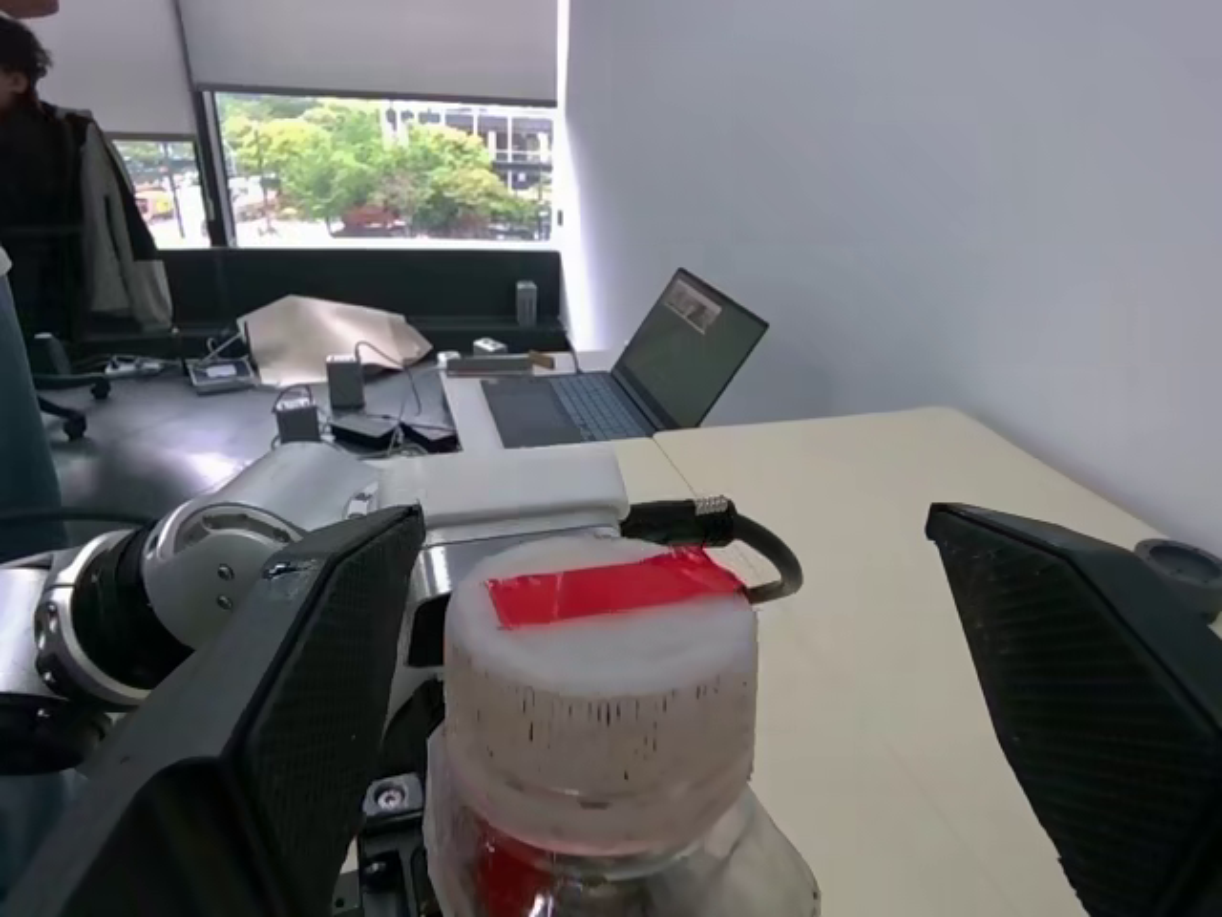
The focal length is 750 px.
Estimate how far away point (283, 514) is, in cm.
23.5
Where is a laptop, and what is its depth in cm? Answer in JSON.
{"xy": [531, 405], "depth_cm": 96.8}
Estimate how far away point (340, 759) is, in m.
0.07
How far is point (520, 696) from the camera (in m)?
0.08
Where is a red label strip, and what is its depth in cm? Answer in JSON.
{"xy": [537, 600], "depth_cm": 8.8}
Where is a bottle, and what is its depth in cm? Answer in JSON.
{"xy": [592, 753], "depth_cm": 7.8}
